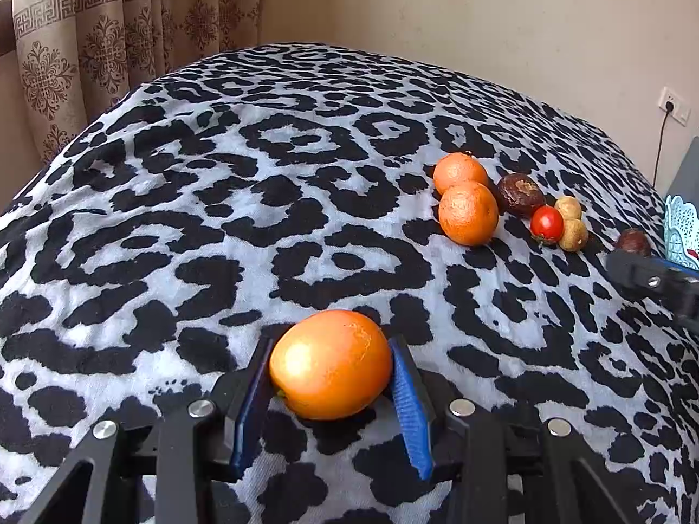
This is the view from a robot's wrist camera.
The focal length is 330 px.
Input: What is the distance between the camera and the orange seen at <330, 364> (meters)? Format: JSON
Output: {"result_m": 0.097}
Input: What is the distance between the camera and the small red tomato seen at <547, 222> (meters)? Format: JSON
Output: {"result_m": 0.200}
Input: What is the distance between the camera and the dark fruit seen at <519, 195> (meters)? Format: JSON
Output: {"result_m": 0.218}
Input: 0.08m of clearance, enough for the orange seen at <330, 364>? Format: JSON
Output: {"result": true}
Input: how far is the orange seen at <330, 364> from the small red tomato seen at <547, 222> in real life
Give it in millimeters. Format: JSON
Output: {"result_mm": 194}
